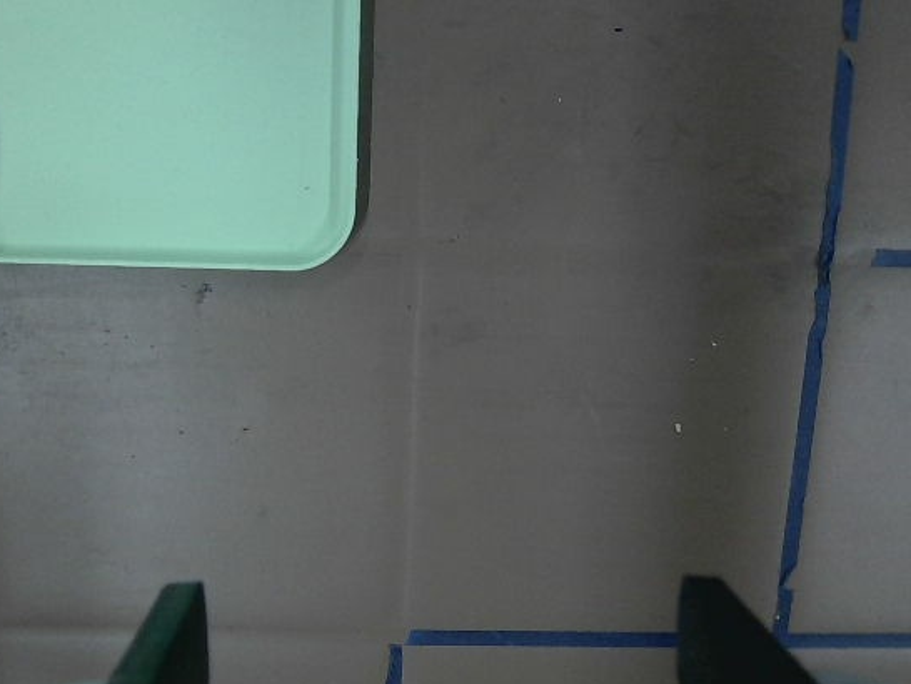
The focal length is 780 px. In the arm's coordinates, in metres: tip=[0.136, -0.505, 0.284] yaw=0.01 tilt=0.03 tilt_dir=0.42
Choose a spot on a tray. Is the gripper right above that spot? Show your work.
Tray: at (122, 92)
Going straight down, the gripper lands at: (391, 376)
Gap right in the picture ≈ -0.140 m
Gap up in the picture ≈ 0.160 m
Picture right, in the arm's axes = (cos(yaw), sin(yaw)) = (cos(0.01), sin(0.01)) = (1.000, 0.010)
Picture up, in the arm's axes = (-sin(yaw), cos(yaw)) = (-0.010, 1.000)
Move = gap right · picture right + gap up · picture up = -0.140 · (1.000, 0.010) + 0.160 · (-0.010, 1.000) = (-0.142, 0.159) m
Goal = tip + move = (0.136, -0.505) + (-0.142, 0.159) = (-0.006, -0.346) m
Length of the move = √((-0.142)² + 0.159²) = 0.213 m
Lined up (within 0.02 m)? 0.213 ≥ 0.02, so no
